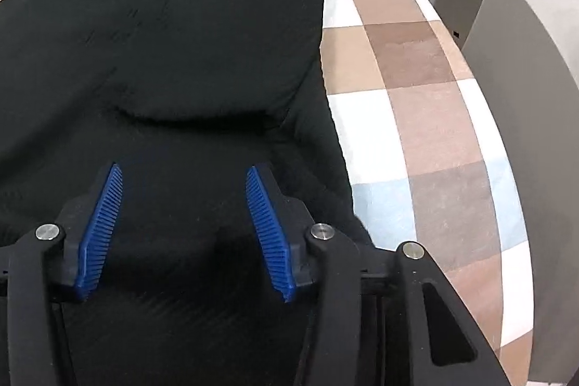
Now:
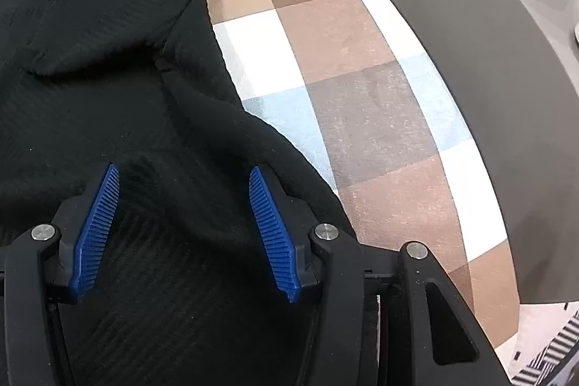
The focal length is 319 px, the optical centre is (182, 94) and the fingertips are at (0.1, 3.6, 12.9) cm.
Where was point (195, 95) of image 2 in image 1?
[308, 176]
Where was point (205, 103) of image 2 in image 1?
[317, 187]
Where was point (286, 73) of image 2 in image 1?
[392, 162]
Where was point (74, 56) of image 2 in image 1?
[172, 103]
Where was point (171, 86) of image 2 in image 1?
[288, 162]
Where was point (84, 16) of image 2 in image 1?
[181, 54]
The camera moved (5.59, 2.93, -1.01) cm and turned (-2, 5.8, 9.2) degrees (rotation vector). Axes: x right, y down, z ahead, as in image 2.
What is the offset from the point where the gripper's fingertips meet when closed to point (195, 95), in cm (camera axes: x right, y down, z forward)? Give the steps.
In image 1: (308, 176)
Lens distortion: too large to triangulate
Depth ≈ 17.7 cm
Right of the camera = (x - centre x) · depth / focal length = (195 - 182) · 17.7 / 319 = 0.7 cm
Down from the camera = (y - centre y) · depth / focal length = (95 - 94) · 17.7 / 319 = 0.1 cm
From the fingertips = (right, down, depth) - fingertips = (0.7, 0.1, 17.7) - (0.1, 3.6, 12.9) = (0.6, -3.5, 4.8) cm
Between the fingers? no
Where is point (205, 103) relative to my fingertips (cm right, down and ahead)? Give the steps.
In image 1: (317, 187)
Lens distortion: too large to triangulate
Depth ≈ 17.1 cm
Right of the camera = (x - centre x) · depth / focal length = (205 - 182) · 17.1 / 319 = 1.2 cm
Down from the camera = (y - centre y) · depth / focal length = (103 - 94) · 17.1 / 319 = 0.5 cm
From the fingertips = (right, down, depth) - fingertips = (1.2, 0.5, 17.1) - (0.1, 3.6, 12.9) = (1.1, -3.1, 4.2) cm
Between the fingers? no
